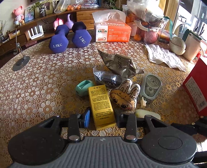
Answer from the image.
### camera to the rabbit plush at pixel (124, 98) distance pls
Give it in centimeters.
15.2 centimeters

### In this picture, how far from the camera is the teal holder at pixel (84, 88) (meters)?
0.176 meters

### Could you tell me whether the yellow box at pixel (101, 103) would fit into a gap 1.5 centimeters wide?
No

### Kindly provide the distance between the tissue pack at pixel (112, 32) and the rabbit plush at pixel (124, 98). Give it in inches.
10.2 inches

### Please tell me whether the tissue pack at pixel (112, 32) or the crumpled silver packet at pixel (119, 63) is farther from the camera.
The tissue pack

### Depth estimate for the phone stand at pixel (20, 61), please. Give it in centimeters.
25.7 centimeters

